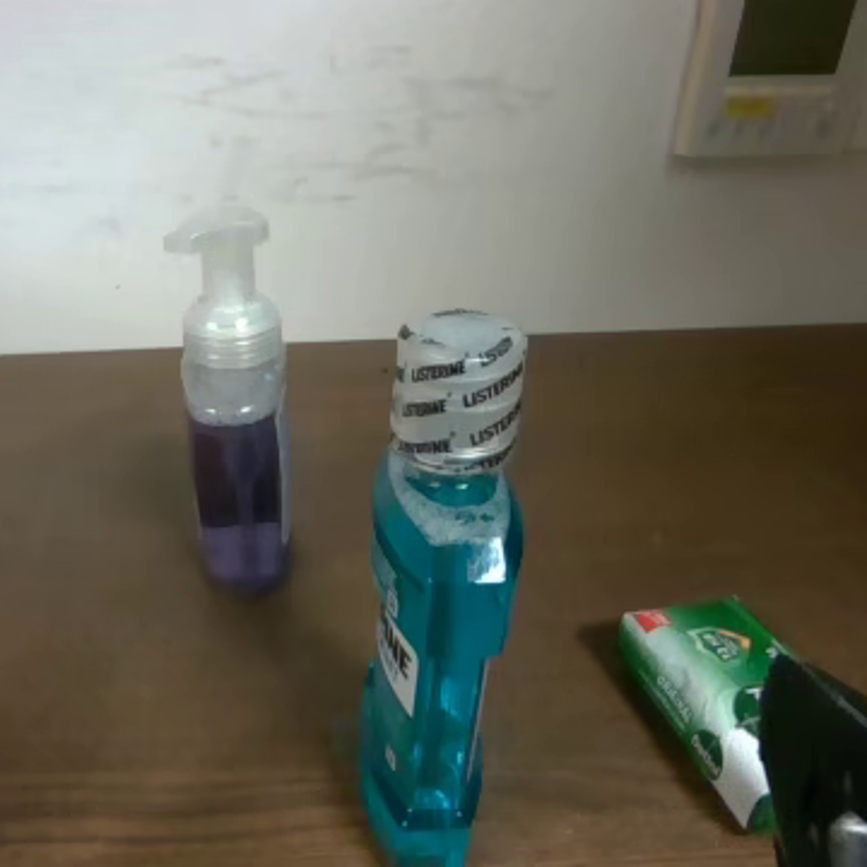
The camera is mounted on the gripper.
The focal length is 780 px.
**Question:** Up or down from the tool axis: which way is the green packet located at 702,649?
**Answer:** Down

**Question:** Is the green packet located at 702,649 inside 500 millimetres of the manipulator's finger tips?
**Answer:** Yes

